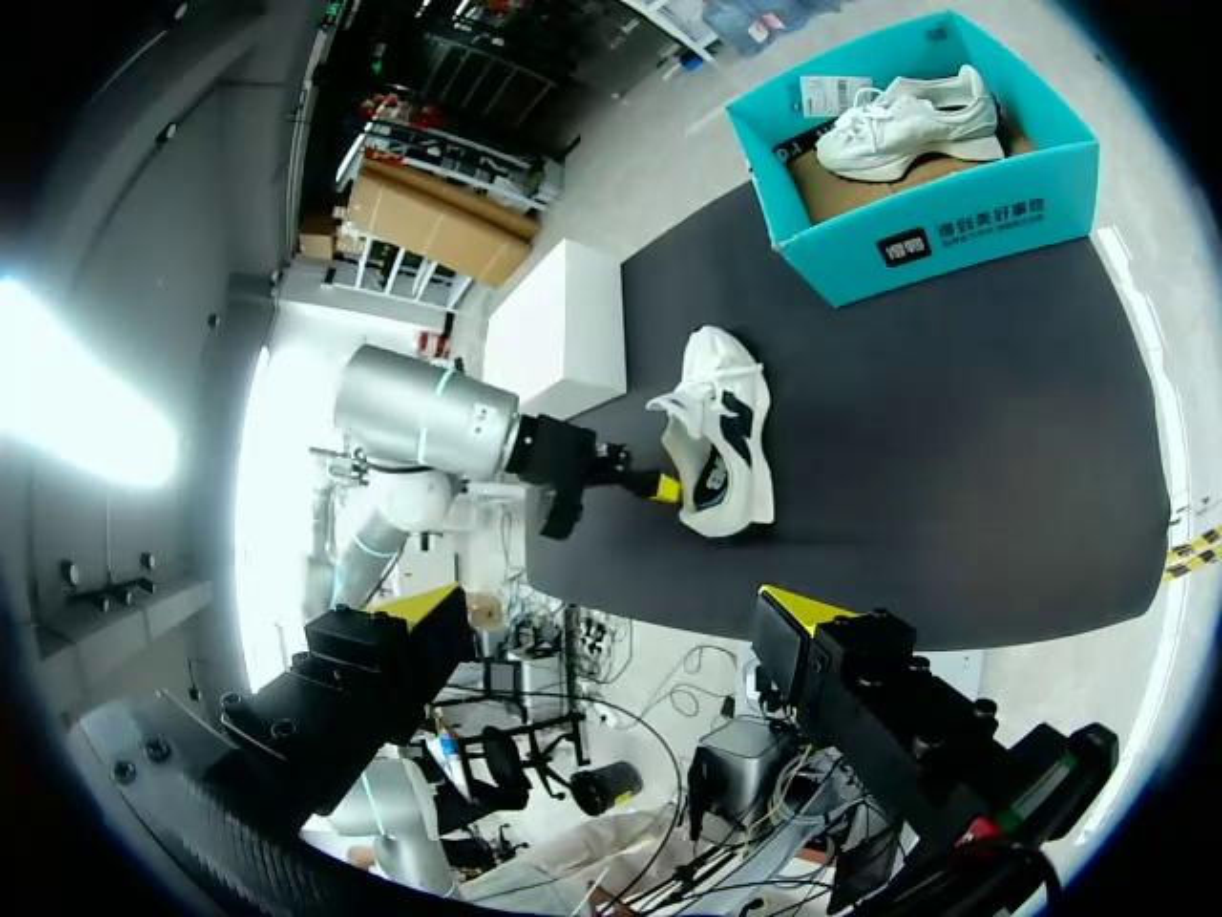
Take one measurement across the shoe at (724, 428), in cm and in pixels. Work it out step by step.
Real size ≈ 13.8 cm
Edge pixels: (665, 446), (766, 417)
Size in the image = sqrt((766 - 665)^2 + (446 - 417)^2) = 105 px
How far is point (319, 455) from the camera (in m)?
1.413
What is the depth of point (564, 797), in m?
1.887
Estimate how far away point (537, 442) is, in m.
0.383
